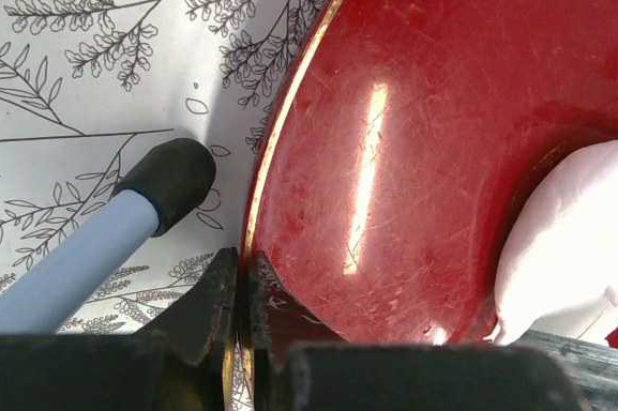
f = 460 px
Compute the distance along the gripper's forward axis from the finger tips to the white dough located at (x=594, y=226).
a. 0.012 m b. 0.025 m
b

Fingertips to the red plate located at (x=502, y=52): how far?
a. 0.070 m b. 0.109 m
b

Is the white dough located at (x=594, y=226) to the gripper's left or to its right?
a. left b. right
b

